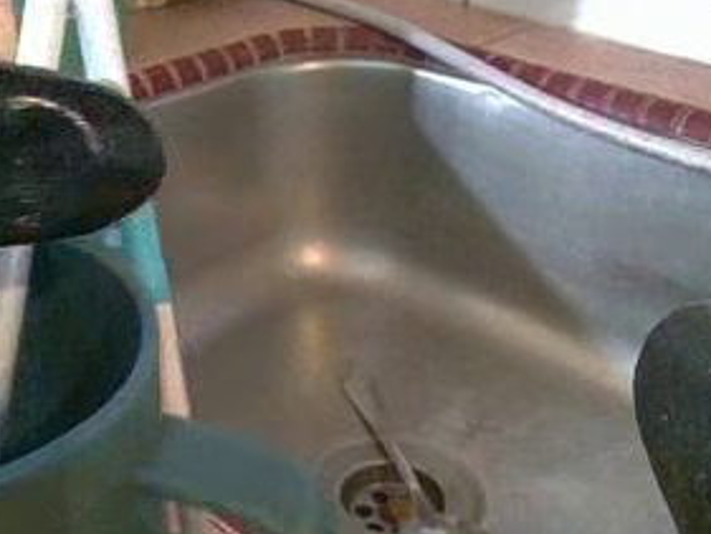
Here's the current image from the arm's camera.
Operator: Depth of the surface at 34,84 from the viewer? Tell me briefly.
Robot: The surface at 34,84 sits 13.7 cm from the camera.
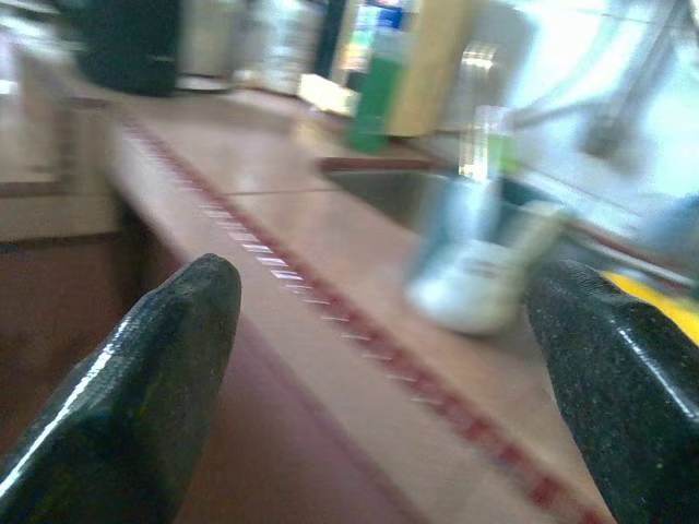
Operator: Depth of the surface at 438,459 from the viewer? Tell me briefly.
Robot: The surface at 438,459 sits 22.8 cm from the camera.
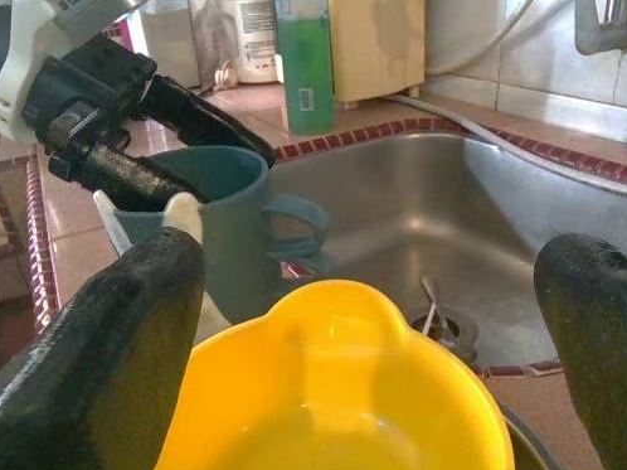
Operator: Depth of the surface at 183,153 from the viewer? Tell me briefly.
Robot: The surface at 183,153 sits 25.9 cm from the camera.
